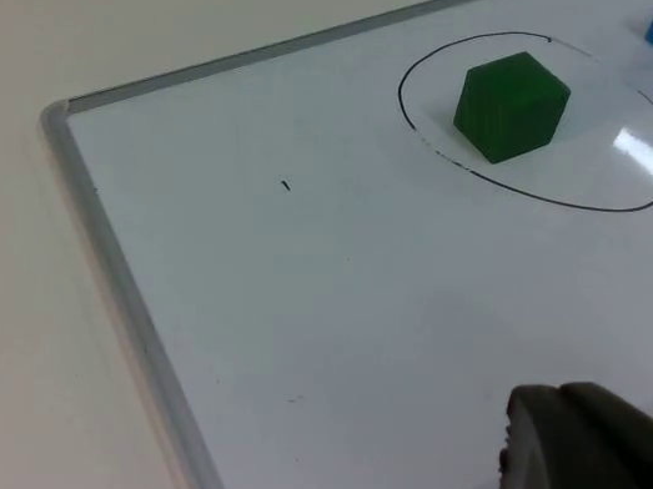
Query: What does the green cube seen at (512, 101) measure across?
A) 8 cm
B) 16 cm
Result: A
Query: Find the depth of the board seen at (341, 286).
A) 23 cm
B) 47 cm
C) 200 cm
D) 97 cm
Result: B
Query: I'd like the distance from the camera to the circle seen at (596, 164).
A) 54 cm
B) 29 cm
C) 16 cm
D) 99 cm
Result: A
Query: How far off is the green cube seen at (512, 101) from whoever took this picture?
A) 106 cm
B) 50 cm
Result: B
